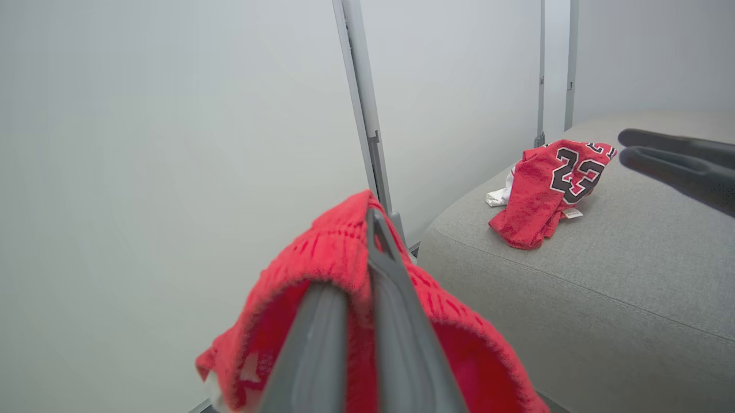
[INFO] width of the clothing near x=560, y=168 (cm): 10.8
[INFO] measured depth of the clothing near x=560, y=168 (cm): 43.7
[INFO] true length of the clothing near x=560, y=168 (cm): 19.7
